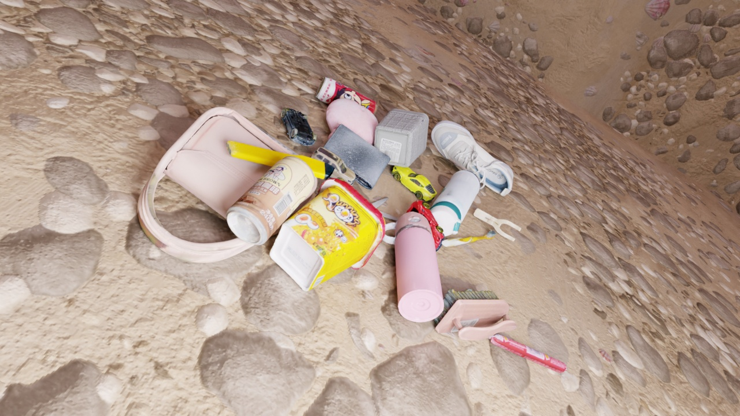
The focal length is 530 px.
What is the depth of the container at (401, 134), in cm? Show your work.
Edges: (401, 109), (401, 166)
True size ~ 11.8 cm
Size in the image = 166 - 109 = 57 px
Distance = focal length * true size / size in the image = 530 * 11.8 / 57 = 109.7 cm
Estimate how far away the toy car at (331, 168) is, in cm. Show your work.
Edges: (317, 149), (351, 184)
True size ~ 8.8 cm
Size in the image = sqrt((351 - 317)**2 + (184 - 149)**2) = 49 px
Distance = focal length * true size / size in the image = 530 * 8.8 / 49 = 95.2 cm
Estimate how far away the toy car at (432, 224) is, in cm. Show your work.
Edges: (411, 204), (441, 244)
True size ~ 8.9 cm
Size in the image = sqrt((441 - 411)**2 + (244 - 204)**2) = 50 px
Distance = focal length * true size / size in the image = 530 * 8.9 / 50 = 94.3 cm
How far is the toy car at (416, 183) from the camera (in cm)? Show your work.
Edges: (392, 166), (432, 199)
True size ~ 10.6 cm
Size in the image = sqrt((432 - 392)**2 + (199 - 166)**2) = 52 px
Distance = focal length * true size / size in the image = 530 * 10.6 / 52 = 108.0 cm
